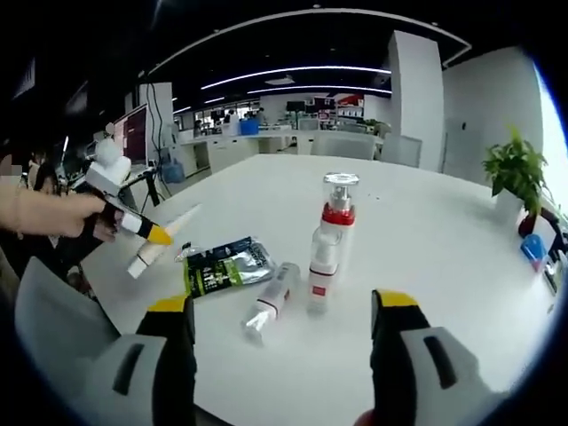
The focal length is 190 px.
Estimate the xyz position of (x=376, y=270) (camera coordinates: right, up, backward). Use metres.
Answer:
(0.160, -0.098, -0.277)

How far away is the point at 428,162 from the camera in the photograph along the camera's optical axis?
78.88 inches

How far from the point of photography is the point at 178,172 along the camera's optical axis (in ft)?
10.250

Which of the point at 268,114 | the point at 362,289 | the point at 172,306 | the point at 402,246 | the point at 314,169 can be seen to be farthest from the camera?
the point at 268,114

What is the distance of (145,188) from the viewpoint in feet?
5.495

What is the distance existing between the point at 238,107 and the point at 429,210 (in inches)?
233.65

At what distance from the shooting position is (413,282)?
237mm

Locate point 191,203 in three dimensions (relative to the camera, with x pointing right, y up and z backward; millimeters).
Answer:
(-295, 28, -554)

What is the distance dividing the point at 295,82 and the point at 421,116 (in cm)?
432.5

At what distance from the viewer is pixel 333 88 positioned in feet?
15.271

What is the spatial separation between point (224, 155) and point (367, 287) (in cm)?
296.7

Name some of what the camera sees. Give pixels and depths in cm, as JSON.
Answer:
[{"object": "bench", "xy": [426, 231], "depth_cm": 35.4}, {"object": "packet", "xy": [224, 266], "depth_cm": 30.1}]

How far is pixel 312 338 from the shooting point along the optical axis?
7.38 inches

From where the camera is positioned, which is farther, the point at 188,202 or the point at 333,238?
the point at 188,202

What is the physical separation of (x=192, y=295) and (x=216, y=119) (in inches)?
219.71

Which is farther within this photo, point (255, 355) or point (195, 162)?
point (195, 162)

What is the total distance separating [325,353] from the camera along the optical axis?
0.167m

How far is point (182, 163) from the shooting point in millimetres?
3249
